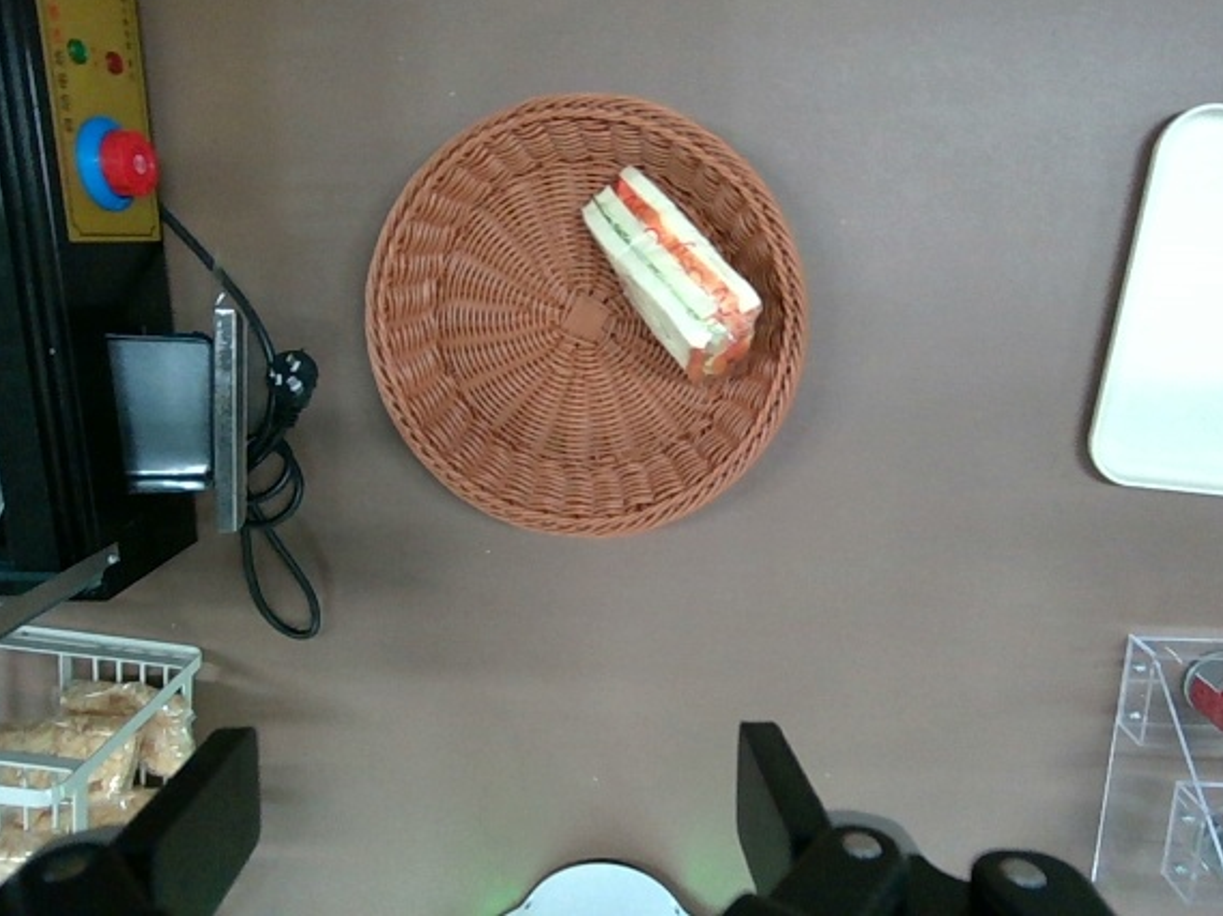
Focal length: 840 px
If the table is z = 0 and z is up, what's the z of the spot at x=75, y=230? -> Its height is 10.6 centimeters.
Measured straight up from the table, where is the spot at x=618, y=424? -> Its height is 1.6 centimeters.
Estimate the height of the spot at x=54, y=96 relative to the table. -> Its height is 10.9 centimeters.
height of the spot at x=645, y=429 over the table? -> It's 1.7 centimeters up.
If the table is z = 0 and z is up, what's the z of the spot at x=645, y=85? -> Its height is 0.0 centimeters.
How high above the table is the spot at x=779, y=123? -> It's 0.0 centimeters up.
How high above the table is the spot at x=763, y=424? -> Its height is 5.1 centimeters.
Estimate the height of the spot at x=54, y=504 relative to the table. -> It's 14.4 centimeters up.
